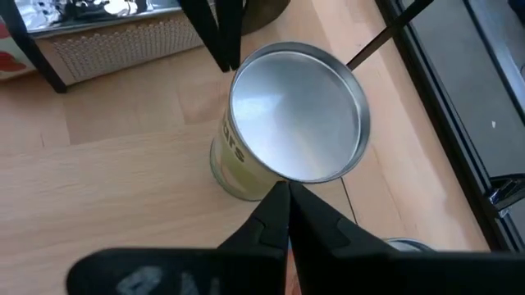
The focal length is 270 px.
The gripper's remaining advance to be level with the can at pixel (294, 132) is 2.4 cm.
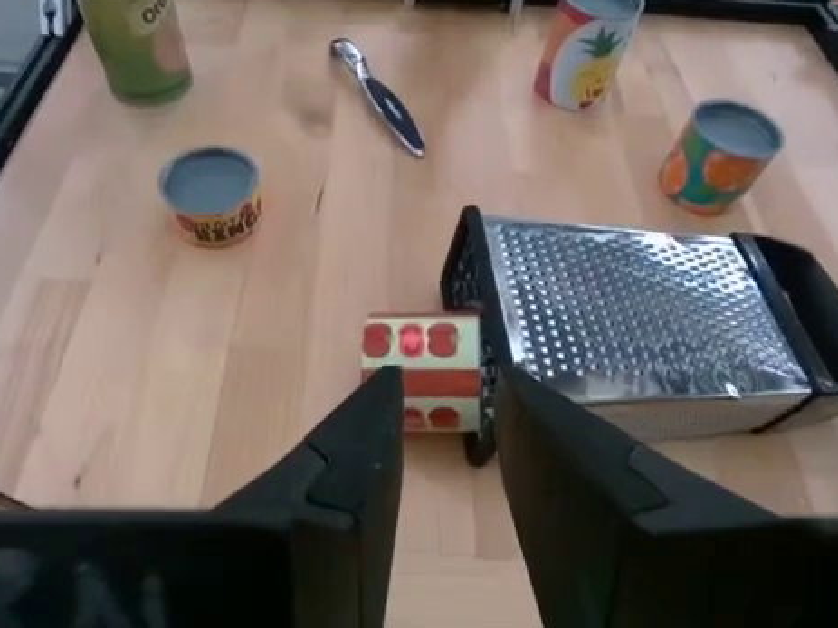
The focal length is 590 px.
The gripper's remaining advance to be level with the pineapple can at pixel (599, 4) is 41.0 cm.
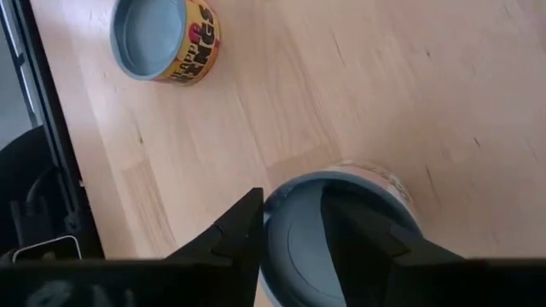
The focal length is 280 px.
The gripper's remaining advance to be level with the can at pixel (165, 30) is 8.2 cm.
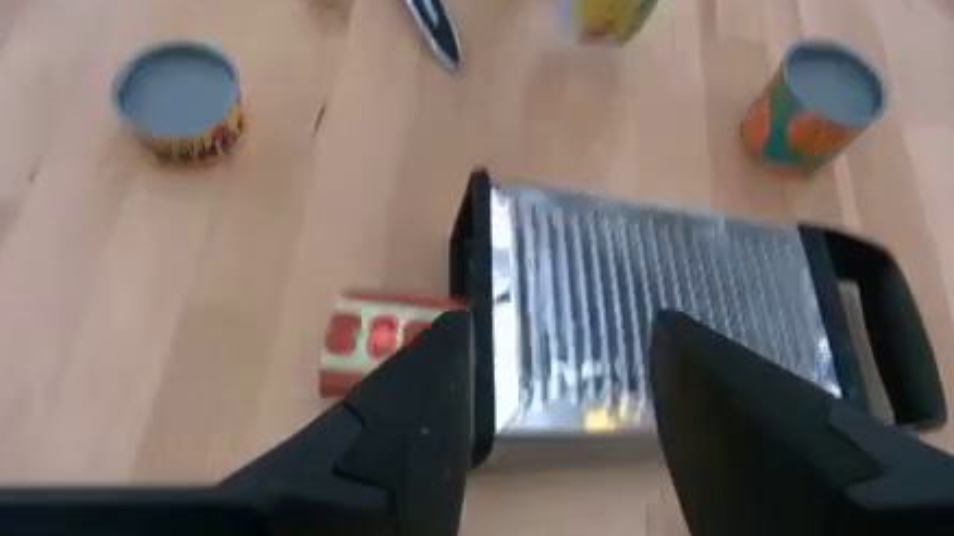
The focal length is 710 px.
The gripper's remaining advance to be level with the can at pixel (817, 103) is 30.6 cm.
